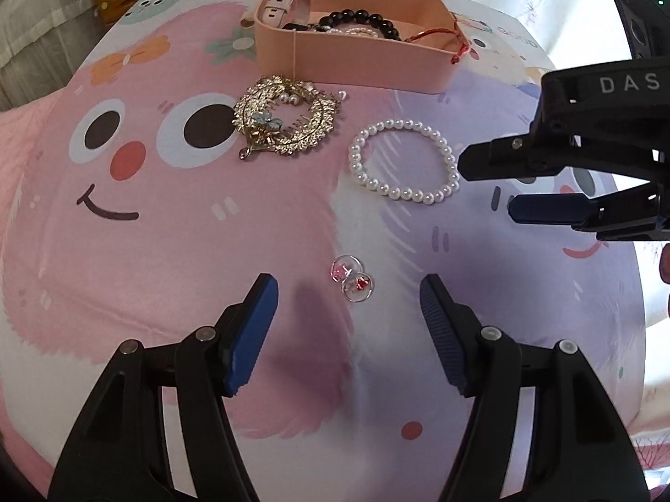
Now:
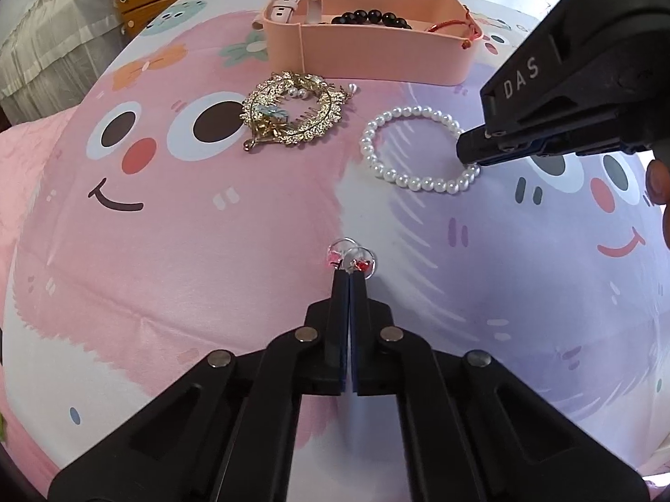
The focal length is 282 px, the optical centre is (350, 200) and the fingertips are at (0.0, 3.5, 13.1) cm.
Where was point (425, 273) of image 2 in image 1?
[413, 276]
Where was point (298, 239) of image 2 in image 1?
[299, 249]
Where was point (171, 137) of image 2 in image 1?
[161, 142]
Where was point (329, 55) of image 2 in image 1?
[320, 61]
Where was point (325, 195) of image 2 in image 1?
[321, 206]
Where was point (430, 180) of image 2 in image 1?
[420, 193]
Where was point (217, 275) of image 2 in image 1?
[223, 285]
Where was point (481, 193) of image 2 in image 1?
[460, 202]
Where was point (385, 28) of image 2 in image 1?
[377, 38]
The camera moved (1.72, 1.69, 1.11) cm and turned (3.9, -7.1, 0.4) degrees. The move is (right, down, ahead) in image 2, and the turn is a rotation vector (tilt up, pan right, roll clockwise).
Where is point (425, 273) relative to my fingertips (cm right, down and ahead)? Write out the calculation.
Match in image 1: (413, 276)
Lens distortion: small
With the camera's turn undone = (413, 276) rotated by (-3.9, 7.1, -0.4) degrees = (453, 300)
Disparity in x = 453 - 425 = 28 px
Pixels from centre = 453 - 350 = 103 px
Depth = (focal length * move right - pixels from centre * move ahead) / disparity = (282 * 1.72 - 103 * 1.11) / 28 = (485.04 - 114.33) / 28 = 370.71 / 28 = 13.2 cm
Right of the camera ≈ 3.7 cm
Down from the camera ≈ 3.6 cm
From the fingertips = (right, down, depth) - fingertips = (3.7, 3.6, 13.2) - (0.0, 3.5, 13.1) = (3.7, 0.1, 0.1) cm
Would closing now pinch that exact spot? maybe
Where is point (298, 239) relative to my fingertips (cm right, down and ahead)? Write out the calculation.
Match in image 1: (299, 249)
Lens distortion: small
With the camera's turn undone = (299, 249) rotated by (-3.9, 7.1, -0.4) degrees = (334, 268)
Disparity in x = 334 - 298 = 36 px
Pixels from centre = 334 - 350 = -16 px
Depth = (focal length * move right - pixels from centre * move ahead) / disparity = (282 * 1.72 - (-16) * 1.11) / 36 = (485.04 - (-17.76)) / 36 = 502.8 / 36 = 14.0 cm
Right of the camera = (x - centre x) * depth / focal length = (298 - 350) * 14.0 / 282 = -2.6 cm
Down from the camera = (y - centre y) * depth / focal length = (239 - 200) * 14.0 / 282 = 1.9 cm
From the fingertips = (right, down, depth) - fingertips = (-2.6, 1.9, 14.0) - (0.0, 3.5, 13.1) = (-2.6, -1.6, 0.9) cm
Would closing now pinch that exact spot? maybe
